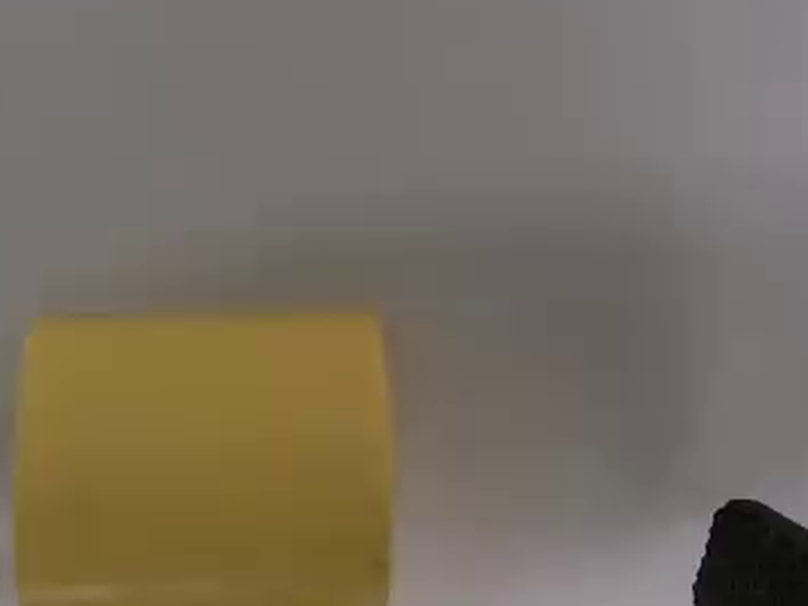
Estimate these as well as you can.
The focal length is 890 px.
Tell the distance of the fingers tips to the yellow block located at 205,466. Report lengths in mm. Leave out the unit.
=> 23
